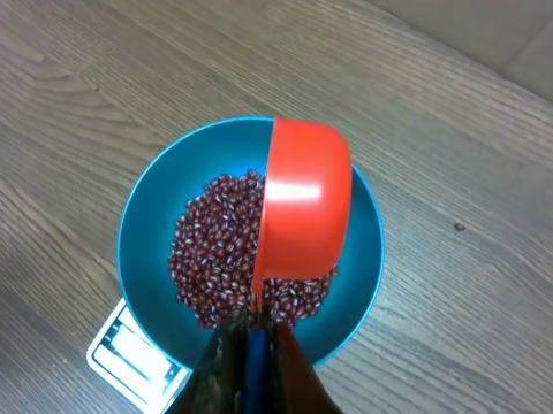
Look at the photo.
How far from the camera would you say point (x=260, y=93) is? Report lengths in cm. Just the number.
37.1
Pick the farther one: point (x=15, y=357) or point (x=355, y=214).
point (x=15, y=357)
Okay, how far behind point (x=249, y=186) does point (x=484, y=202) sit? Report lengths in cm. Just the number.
4.4
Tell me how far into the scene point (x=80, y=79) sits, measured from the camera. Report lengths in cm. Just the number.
37.9
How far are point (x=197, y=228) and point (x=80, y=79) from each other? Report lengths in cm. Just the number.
22.8
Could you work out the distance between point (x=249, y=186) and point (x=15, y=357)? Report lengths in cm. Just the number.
25.1
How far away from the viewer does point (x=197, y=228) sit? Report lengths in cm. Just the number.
28.4
